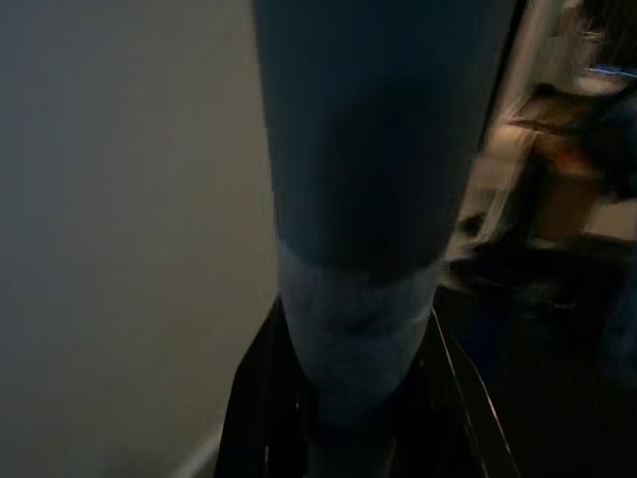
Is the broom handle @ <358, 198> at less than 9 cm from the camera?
Yep.
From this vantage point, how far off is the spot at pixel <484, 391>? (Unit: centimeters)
6.7 cm.
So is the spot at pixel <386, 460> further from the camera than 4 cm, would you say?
Yep.
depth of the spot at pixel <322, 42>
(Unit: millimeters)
44 mm.
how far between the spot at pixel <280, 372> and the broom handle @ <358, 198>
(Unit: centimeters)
3.1 cm.
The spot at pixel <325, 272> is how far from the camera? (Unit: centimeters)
5.6 cm.
